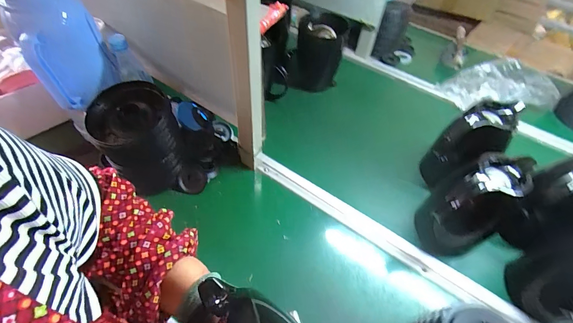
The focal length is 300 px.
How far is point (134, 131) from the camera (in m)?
0.50
